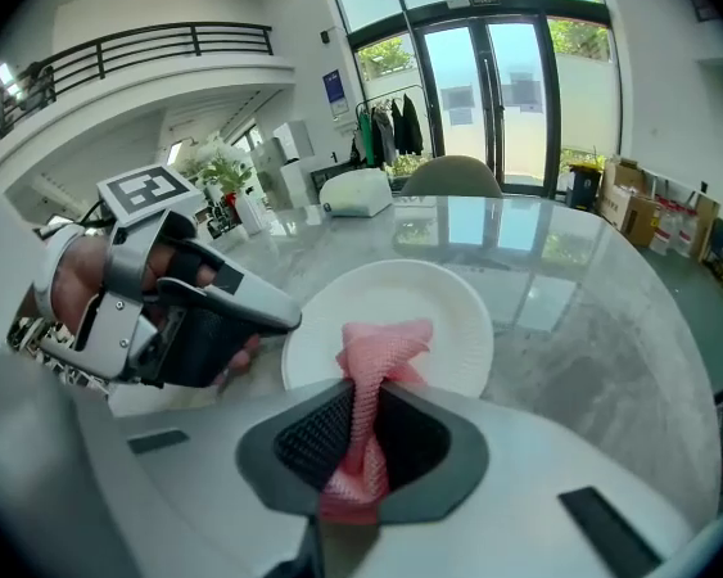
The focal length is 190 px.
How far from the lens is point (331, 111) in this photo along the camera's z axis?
237.6 cm

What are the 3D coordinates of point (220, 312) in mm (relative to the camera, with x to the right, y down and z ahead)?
(-101, 17, 121)

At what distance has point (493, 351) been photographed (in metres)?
0.113

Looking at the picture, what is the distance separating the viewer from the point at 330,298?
0.615 ft

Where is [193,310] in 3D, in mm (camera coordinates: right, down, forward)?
(-125, 17, 118)

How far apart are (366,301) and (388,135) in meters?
2.952

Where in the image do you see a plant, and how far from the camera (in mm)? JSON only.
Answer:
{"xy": [218, 165], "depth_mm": 432}

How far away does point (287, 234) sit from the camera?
0.423 meters

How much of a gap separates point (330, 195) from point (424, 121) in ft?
9.723

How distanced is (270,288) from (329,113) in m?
3.647

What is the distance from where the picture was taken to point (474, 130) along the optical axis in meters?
1.955

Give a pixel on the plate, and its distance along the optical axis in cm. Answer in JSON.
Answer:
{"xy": [459, 306], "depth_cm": 13.9}

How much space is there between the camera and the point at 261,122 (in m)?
2.968

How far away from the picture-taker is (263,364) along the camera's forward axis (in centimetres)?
15.8

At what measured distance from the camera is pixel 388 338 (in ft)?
0.357

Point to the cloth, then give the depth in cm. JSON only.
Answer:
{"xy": [385, 347], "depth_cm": 10.5}

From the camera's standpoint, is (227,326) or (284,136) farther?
(284,136)

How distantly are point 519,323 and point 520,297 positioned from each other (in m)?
0.030

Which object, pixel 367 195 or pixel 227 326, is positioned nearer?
pixel 227 326

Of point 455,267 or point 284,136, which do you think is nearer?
point 455,267
